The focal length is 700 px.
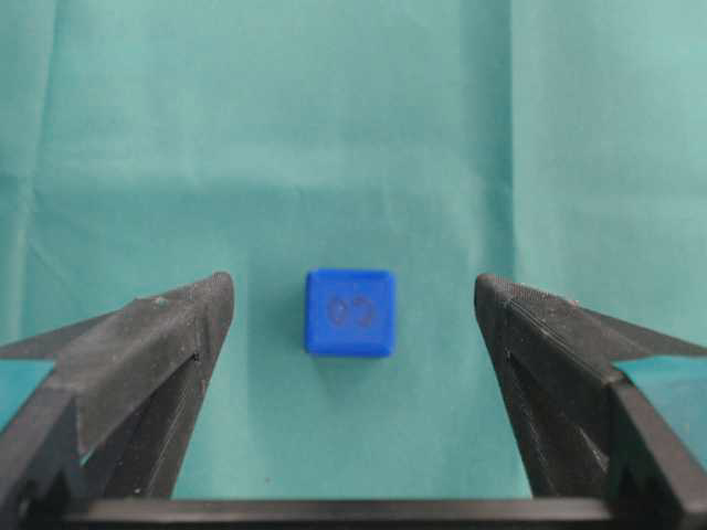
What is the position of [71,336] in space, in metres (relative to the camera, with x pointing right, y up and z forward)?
(-0.043, -0.012, 0.112)

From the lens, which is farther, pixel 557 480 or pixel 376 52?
pixel 376 52

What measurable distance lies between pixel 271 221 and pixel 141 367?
0.246 m

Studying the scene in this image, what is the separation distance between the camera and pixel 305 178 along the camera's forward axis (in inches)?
13.98

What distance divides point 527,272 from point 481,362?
0.167ft

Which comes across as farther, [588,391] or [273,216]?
[273,216]

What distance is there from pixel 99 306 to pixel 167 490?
234mm

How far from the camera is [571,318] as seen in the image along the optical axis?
12.5 centimetres

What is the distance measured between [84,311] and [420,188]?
0.580 ft

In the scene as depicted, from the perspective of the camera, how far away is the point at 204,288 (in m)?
0.146

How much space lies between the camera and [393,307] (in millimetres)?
305

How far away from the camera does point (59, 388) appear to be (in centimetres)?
9.2

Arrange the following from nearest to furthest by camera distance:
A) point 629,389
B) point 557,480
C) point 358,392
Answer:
1. point 629,389
2. point 557,480
3. point 358,392

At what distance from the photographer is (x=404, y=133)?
0.359 meters

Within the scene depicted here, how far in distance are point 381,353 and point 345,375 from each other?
4.3 cm

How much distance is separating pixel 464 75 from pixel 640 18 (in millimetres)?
100

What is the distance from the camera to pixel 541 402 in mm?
136

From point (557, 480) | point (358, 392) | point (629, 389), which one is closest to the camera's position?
point (629, 389)

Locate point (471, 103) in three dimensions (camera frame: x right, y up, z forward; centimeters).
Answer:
(6.7, 8.1, 36.2)

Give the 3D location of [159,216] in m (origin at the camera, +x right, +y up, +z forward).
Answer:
(-0.091, 0.022, 0.351)

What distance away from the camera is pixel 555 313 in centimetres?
12.9

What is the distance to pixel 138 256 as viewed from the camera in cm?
34.8
